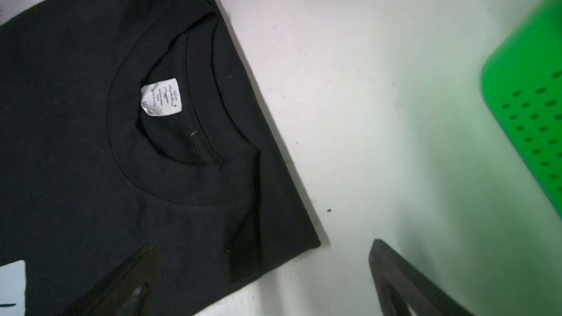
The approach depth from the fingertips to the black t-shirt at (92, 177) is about sixty-three millimetres.
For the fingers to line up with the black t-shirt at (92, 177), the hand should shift one hundred thirty millimetres to the left.
